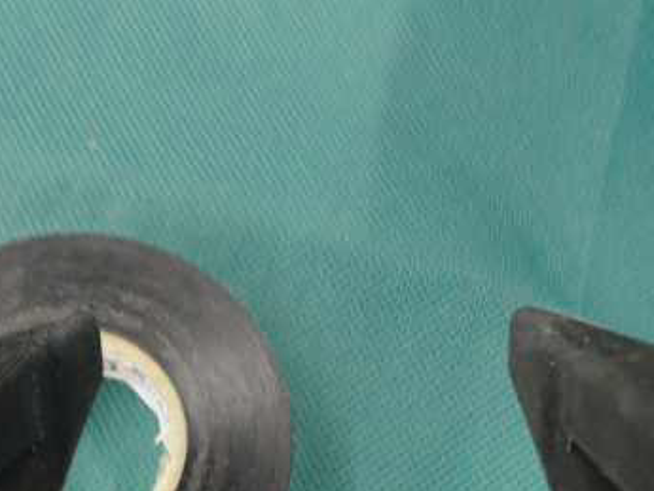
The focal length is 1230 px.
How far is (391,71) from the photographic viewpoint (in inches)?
9.18

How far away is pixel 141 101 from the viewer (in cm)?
22.4

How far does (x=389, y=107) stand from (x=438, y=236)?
26 mm

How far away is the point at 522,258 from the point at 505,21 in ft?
0.155

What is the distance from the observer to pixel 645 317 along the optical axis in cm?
22.5

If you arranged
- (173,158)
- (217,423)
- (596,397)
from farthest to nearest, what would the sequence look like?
1. (173,158)
2. (217,423)
3. (596,397)

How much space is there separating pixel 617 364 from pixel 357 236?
0.108 meters

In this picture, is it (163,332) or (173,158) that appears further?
(173,158)

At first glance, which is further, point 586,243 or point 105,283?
point 586,243

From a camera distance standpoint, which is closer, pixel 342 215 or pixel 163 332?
pixel 163 332

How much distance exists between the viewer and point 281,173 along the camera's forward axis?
22.4 cm

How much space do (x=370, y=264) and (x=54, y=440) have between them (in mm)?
91

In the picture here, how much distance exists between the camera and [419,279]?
222 millimetres

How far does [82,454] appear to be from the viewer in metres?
0.202

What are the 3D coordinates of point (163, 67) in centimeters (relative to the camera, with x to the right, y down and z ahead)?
(-3.0, -3.3, 22.7)

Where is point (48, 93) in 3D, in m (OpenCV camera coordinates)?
(-0.050, -0.027, 0.222)

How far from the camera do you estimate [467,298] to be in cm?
22.2

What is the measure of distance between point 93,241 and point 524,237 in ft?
0.264

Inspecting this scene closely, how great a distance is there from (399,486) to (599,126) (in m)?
0.080

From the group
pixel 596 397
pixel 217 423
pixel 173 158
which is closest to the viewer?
pixel 596 397

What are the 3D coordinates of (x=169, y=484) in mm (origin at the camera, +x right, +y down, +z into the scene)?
(-24, 36, 186)

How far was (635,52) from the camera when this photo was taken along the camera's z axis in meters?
0.241

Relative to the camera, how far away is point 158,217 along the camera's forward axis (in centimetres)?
21.7
